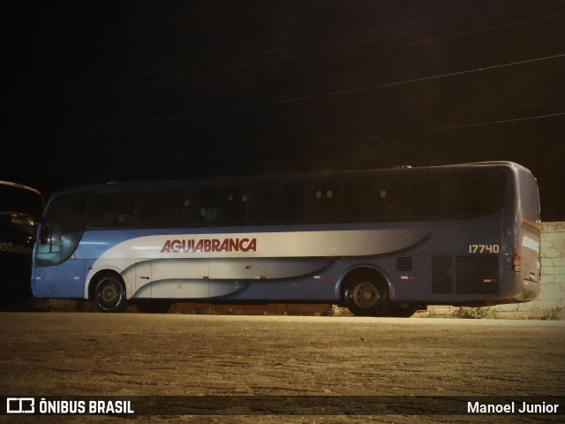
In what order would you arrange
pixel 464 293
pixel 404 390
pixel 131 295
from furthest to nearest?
1. pixel 131 295
2. pixel 464 293
3. pixel 404 390

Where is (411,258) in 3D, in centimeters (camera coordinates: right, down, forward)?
(291, 104, 1927)

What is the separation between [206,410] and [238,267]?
1515cm

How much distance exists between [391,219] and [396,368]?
11114 mm

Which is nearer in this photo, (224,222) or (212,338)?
(212,338)

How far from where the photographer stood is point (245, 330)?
13.7 meters

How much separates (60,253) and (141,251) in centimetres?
260

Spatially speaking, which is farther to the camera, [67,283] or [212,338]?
[67,283]

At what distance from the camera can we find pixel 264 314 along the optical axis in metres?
23.5

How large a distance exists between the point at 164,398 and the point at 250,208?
1475 centimetres

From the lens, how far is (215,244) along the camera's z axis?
70.2 feet

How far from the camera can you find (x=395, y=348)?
10.7 m

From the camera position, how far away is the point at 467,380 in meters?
7.66

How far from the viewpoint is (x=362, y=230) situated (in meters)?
19.7

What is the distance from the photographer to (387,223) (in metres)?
19.5

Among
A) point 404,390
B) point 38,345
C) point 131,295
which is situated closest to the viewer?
point 404,390

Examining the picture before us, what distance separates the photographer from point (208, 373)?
8016 millimetres

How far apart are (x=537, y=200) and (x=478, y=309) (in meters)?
3.32

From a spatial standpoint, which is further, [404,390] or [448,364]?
[448,364]

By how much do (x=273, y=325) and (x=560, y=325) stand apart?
5.55 metres

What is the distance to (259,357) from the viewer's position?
9484 millimetres

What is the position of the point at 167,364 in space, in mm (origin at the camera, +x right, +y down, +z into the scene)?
(-1171, 1547, 8688)

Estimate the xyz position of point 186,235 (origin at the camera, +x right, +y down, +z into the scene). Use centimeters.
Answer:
(-243, 59, 2169)
